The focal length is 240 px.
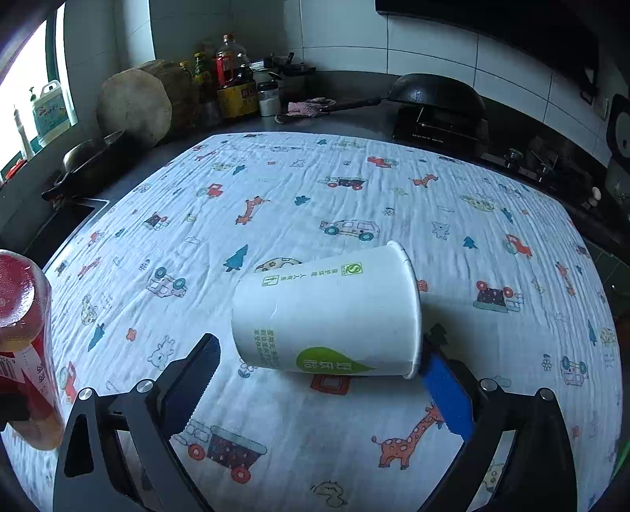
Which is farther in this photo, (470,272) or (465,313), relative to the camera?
(470,272)

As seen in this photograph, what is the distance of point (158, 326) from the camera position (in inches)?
6.30

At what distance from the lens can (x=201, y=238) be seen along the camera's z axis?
0.23m

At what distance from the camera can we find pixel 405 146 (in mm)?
362

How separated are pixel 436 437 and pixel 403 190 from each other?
0.25 metres

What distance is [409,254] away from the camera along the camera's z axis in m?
0.20

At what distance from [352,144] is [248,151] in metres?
0.18

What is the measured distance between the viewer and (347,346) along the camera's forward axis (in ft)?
0.31

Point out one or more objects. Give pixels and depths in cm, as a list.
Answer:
- tabletop [315, 189]: 27.0 cm
- white paper cup [331, 311]: 9.9 cm

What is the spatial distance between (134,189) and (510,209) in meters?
0.61

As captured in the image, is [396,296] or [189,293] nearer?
[396,296]

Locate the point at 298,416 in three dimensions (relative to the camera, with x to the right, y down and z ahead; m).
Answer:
(-0.009, 0.084, 0.119)

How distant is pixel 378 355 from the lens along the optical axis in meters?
0.09

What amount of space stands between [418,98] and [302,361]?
665 mm

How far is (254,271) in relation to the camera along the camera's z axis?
0.19m

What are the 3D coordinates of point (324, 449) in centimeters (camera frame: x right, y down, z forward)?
(0.6, 9.9, 10.5)

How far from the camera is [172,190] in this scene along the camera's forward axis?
0.31 m

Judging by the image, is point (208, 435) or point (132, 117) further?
point (132, 117)
